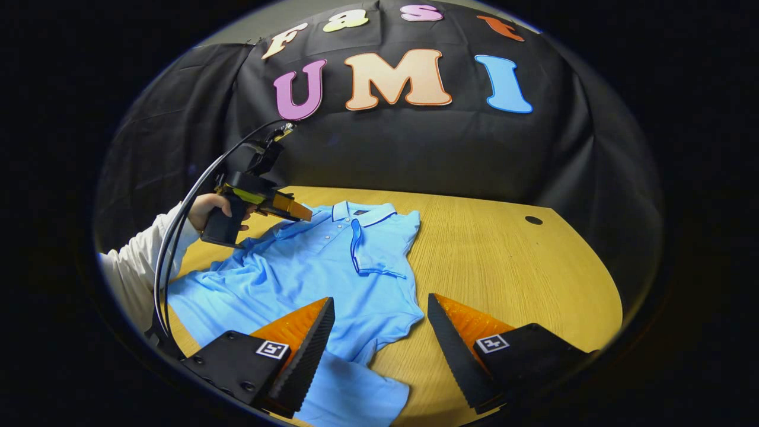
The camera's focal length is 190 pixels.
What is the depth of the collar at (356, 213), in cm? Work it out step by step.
Real span ~ 14.7 cm
Endpoints: (332, 213), (390, 215)
Span in the image = sqrt((390 - 332)**2 + (215 - 213)**2) = 58 px
Distance from the camera = focal length * real span / span in the image = 190 * 14.7 / 58 = 48.2 cm
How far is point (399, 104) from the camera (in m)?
0.525
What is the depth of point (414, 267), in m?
0.288
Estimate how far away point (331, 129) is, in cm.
62.5
